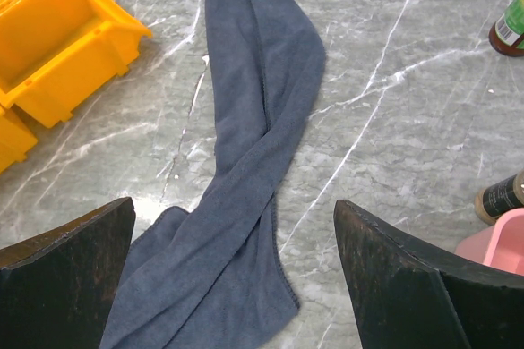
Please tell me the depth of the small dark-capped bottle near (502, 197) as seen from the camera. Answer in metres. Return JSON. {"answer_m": 0.31}
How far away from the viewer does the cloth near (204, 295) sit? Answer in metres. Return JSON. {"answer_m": 0.34}
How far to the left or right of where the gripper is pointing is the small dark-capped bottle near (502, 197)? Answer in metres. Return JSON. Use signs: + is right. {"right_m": 0.23}
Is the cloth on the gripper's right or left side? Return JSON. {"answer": "left"}
